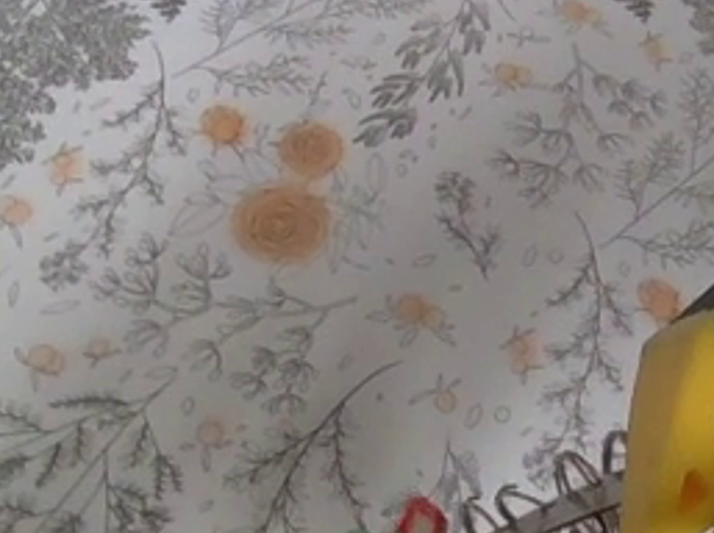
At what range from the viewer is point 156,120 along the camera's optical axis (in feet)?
1.578

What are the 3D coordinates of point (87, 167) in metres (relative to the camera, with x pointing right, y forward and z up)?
(-0.110, 0.466, 0.040)

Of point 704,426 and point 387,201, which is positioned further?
point 387,201

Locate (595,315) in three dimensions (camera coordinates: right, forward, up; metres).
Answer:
(0.101, 0.446, -0.020)

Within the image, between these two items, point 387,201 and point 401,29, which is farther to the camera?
point 401,29

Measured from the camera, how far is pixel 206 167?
1.544 feet

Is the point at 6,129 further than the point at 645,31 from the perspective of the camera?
No

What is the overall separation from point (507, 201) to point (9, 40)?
22.9 centimetres

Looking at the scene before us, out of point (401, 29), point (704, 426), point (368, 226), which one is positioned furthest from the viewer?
point (401, 29)

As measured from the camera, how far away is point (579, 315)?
44.5 centimetres

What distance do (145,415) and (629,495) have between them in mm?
276

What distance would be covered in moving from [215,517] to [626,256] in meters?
0.205

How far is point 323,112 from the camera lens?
49.2 cm

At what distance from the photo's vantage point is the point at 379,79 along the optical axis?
50.5 cm

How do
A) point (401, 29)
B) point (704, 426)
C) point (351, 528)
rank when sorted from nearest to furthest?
point (704, 426) → point (351, 528) → point (401, 29)

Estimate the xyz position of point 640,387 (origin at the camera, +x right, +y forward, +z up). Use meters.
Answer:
(0.044, 0.165, -0.019)

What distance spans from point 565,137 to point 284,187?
5.18 inches

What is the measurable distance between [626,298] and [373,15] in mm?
185

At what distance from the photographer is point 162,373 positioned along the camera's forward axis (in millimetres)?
418

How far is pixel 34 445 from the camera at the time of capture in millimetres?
400

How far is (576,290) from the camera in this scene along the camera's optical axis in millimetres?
452

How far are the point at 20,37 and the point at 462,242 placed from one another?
0.707 ft

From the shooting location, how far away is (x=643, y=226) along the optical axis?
473mm
